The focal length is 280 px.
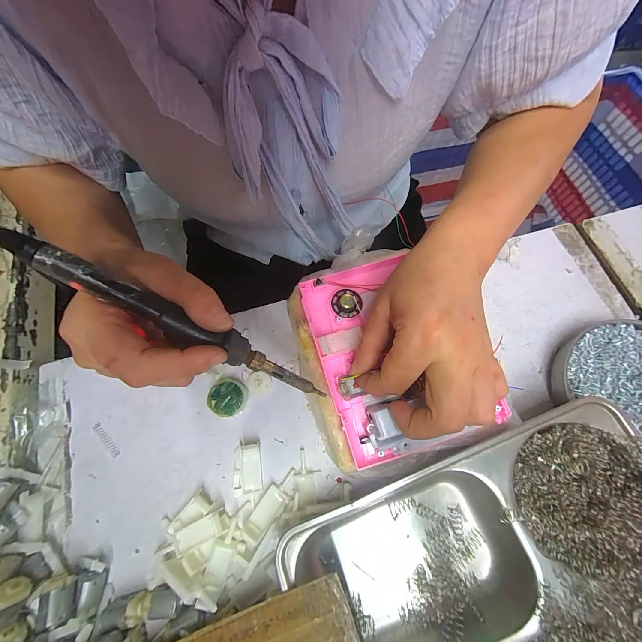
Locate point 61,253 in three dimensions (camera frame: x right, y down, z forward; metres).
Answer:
(-0.130, -0.034, 0.139)

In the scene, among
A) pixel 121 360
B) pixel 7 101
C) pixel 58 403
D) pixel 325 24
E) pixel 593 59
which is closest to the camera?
pixel 121 360

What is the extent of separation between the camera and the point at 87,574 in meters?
0.214

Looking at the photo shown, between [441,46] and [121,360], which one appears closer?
[121,360]

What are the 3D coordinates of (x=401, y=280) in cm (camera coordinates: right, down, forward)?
(5.5, -2.7, 18.9)

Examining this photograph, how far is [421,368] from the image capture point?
172 mm

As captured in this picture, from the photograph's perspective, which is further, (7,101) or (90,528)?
(90,528)

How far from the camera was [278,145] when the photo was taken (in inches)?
8.50

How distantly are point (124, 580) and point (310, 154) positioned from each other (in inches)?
14.41

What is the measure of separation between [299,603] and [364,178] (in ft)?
1.083

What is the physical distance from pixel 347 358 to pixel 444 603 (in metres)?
0.191

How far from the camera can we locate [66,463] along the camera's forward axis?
0.251 m

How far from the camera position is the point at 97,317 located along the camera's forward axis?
14.4 centimetres

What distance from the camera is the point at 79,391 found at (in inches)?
10.72

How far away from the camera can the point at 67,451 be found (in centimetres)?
25.5

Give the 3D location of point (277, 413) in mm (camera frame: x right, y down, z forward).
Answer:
(-42, 88, 264)

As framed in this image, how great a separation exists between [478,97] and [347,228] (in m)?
0.150

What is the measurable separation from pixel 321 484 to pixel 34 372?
30.7 cm

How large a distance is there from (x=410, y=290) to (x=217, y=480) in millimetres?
229

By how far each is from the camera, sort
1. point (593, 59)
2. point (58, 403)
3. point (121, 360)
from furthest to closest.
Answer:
point (58, 403) → point (593, 59) → point (121, 360)

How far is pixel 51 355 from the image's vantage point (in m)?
0.310

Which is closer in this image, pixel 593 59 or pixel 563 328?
pixel 593 59

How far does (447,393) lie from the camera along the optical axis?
0.525ft
